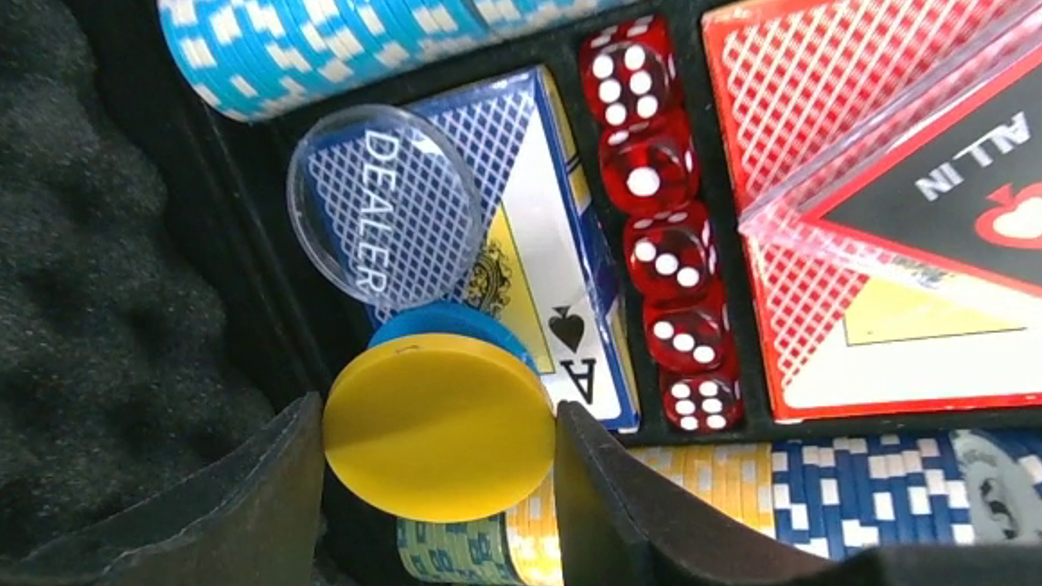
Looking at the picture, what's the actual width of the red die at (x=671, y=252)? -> around 18 millimeters
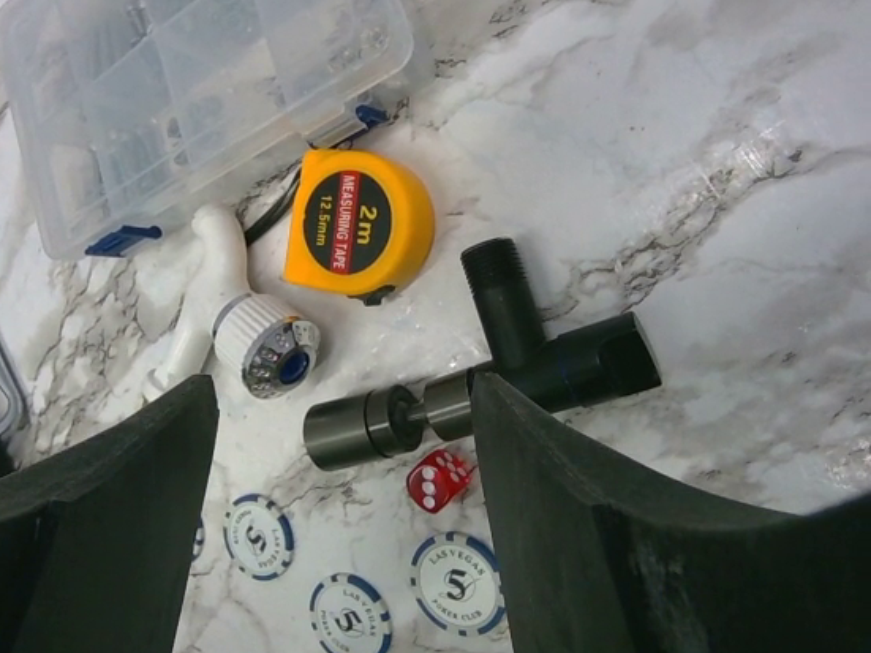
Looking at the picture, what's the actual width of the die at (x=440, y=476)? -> around 23 millimeters
